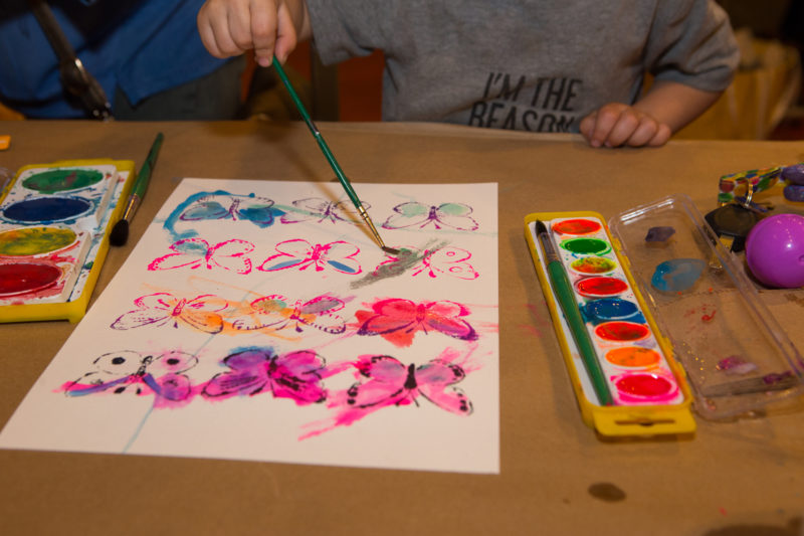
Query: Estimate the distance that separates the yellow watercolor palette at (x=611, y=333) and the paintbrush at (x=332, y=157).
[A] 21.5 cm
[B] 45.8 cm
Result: A
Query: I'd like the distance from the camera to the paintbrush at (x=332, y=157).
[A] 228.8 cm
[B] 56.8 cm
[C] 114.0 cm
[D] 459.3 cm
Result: B
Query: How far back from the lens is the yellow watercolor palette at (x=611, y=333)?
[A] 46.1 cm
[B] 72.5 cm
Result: A
